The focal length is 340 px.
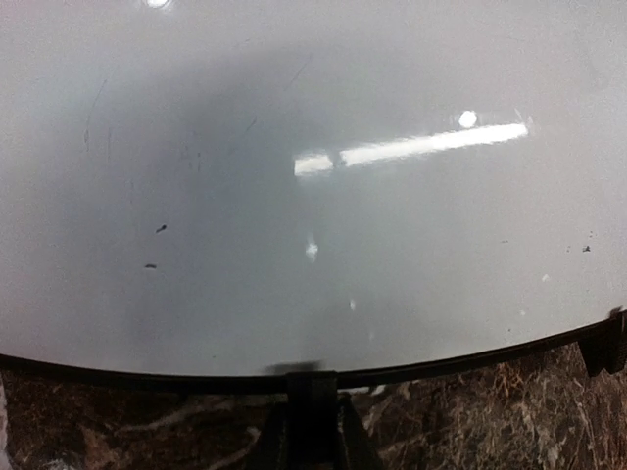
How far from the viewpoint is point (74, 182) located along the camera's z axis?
0.070m

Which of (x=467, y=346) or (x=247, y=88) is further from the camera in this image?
(x=467, y=346)

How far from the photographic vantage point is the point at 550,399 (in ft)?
0.427

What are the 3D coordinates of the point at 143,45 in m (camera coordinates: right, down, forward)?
(-0.040, -0.048, 0.068)

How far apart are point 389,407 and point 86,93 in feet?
0.464

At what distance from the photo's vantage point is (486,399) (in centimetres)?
12.4

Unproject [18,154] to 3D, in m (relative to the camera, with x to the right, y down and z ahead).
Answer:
(-0.077, -0.022, 0.066)

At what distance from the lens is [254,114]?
7.5 cm

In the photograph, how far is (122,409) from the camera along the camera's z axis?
8.9 centimetres

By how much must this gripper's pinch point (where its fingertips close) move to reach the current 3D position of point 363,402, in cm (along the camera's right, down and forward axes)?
(1.9, 0.8, 2.0)

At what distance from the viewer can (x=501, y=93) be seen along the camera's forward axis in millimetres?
84

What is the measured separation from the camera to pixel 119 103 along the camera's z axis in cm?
6.9

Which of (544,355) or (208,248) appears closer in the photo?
(208,248)

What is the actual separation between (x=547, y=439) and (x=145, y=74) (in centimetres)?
21.9

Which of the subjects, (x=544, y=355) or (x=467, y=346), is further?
(x=544, y=355)

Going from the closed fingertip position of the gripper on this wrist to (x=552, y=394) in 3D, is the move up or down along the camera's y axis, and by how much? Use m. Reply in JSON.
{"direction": "down", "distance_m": 0.031}

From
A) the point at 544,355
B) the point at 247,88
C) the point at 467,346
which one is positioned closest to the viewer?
the point at 247,88

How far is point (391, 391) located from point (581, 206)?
4.07 inches

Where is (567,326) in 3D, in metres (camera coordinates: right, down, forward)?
(0.105, 0.036, 0.103)

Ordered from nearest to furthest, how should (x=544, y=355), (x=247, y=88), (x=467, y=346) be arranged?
(x=247, y=88)
(x=467, y=346)
(x=544, y=355)

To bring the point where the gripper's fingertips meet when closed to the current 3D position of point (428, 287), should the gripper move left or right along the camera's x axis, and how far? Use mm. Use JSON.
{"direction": "right", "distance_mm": 32}

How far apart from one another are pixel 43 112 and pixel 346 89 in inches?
3.12

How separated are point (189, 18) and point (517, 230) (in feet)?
0.369

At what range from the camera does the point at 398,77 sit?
0.078 metres

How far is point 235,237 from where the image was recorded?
7.9 centimetres

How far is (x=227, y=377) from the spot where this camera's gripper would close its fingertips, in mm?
29

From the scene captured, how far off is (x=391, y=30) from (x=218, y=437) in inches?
5.20
